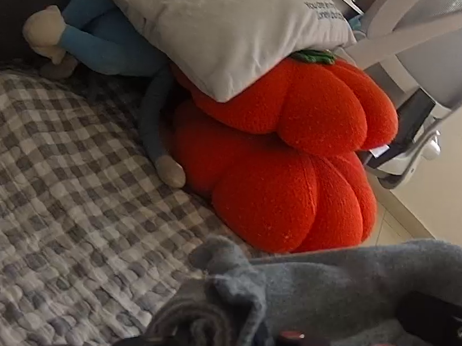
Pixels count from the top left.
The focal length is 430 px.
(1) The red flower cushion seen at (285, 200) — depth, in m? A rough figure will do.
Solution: roughly 0.55 m
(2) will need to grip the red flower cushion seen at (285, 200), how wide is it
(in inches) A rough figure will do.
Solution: roughly 6 in
